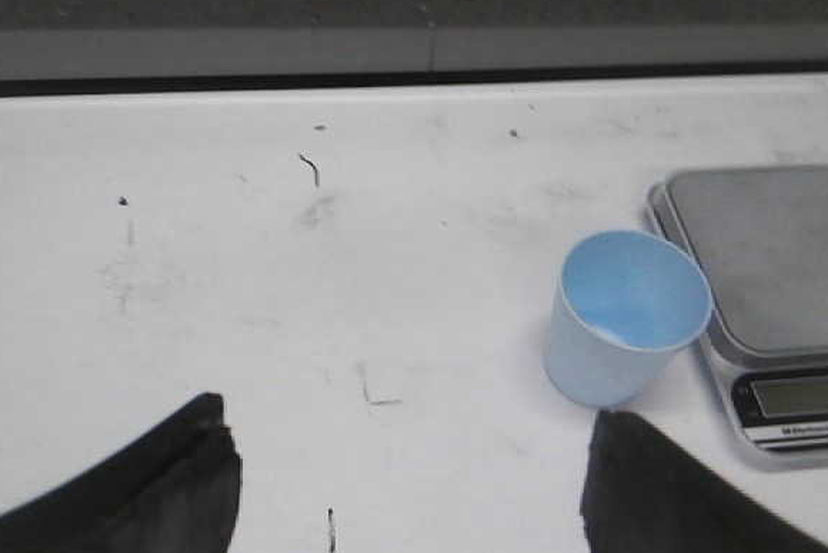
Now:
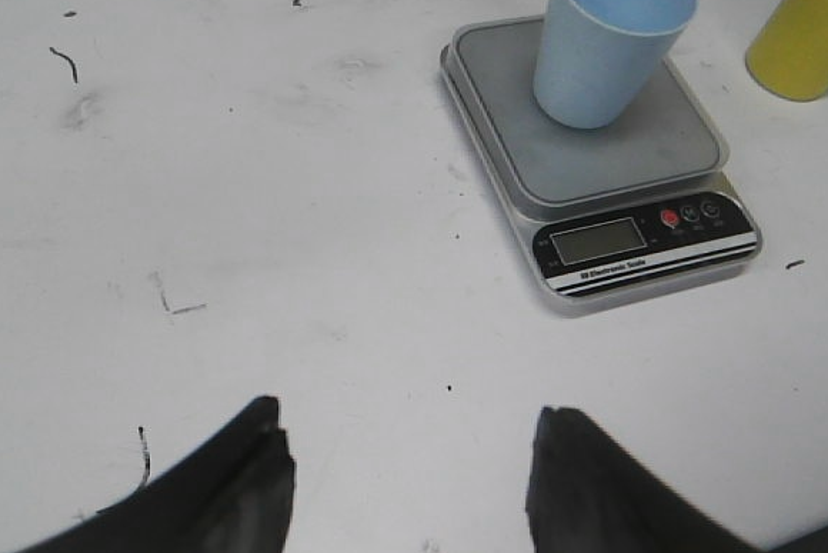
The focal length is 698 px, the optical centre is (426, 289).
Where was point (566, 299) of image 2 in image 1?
[764, 452]
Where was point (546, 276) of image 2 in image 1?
[743, 425]
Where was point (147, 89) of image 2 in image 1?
[374, 198]
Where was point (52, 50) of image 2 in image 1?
[300, 157]
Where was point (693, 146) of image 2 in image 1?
out of view
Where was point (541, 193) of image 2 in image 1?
[746, 340]
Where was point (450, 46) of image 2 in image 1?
[660, 186]
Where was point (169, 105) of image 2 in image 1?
[391, 213]
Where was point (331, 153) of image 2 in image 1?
[531, 273]
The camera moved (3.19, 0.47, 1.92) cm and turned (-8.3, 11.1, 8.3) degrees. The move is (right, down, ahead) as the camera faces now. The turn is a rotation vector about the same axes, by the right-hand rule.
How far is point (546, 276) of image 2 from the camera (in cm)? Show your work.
Same point in image 1: (743, 425)
Lens distortion: small
With the camera's turn undone = (743, 425) rotated by (8.3, -11.1, -8.3) degrees = (596, 283)
Disparity in x = 596 - 546 = 50 px
Pixels from centre = 596 - 426 = 170 px
Depth = (focal length * move right - pixels from centre * move ahead) / disparity = (698 * 3.19 - 170 * 1.92) / 50 = (2226.62 - 326.4) / 50 = 1900.22 / 50 = 38.0 cm
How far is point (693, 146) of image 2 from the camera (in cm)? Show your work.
Same point in image 1: out of view, so can't triangulate
Estimated depth ≈ 42.9 cm
